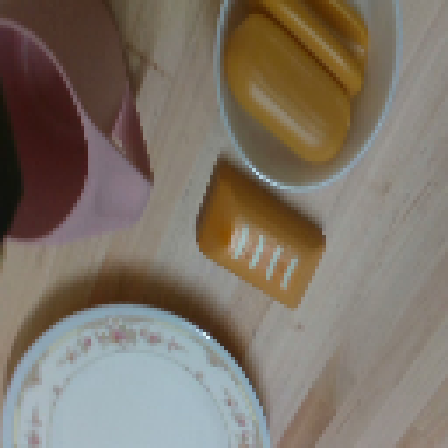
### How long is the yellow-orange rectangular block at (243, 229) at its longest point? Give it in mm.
I make the yellow-orange rectangular block at (243, 229) about 90 mm.

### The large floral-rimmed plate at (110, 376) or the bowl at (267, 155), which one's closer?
The bowl is the nearer one.

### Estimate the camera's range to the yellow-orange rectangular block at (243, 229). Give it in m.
Close to 0.313 m.

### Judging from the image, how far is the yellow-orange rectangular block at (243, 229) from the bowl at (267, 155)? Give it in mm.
About 46 mm.

